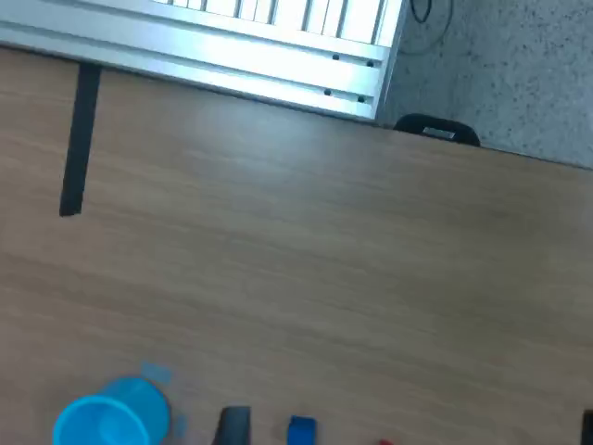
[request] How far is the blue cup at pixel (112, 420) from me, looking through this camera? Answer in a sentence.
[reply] The distance between the lens and the blue cup at pixel (112, 420) is 617 mm.
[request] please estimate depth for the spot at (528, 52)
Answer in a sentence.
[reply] The camera sees the spot at (528, 52) at a depth of 1175 mm.
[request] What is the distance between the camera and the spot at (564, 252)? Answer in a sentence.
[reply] The depth of the spot at (564, 252) is 530 mm.
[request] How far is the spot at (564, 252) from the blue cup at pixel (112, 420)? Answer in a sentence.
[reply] Measured in 3D, the distance from the spot at (564, 252) to the blue cup at pixel (112, 420) is 491 mm.
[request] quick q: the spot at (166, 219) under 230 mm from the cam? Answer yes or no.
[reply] no
